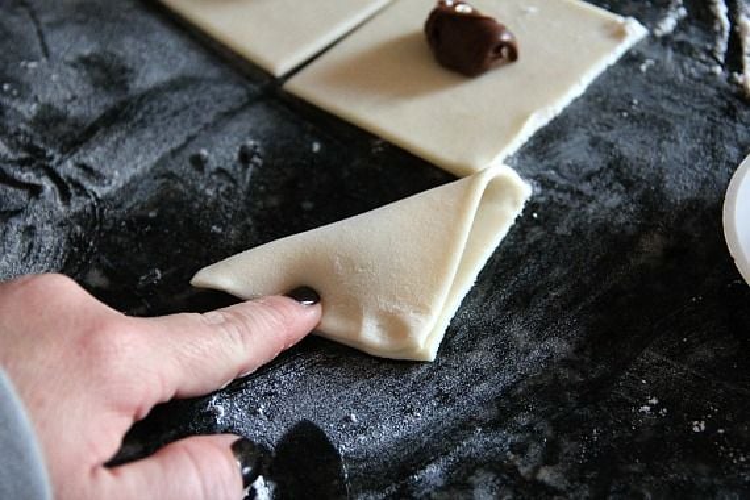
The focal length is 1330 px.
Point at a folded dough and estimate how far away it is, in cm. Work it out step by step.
Pixel: (388, 263)
Edges: (194, 284), (520, 211)
Size in the image = sqrt((520 - 194)^2 + (284 - 211)^2) = 334 px
Real size ≈ 11.8 cm
Distance = focal length * real size / size in the image = 1330 * 11.8 / 334 = 47.0 cm
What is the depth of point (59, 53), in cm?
59.5
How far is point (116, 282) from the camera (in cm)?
49.5
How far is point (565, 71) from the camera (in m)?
0.56
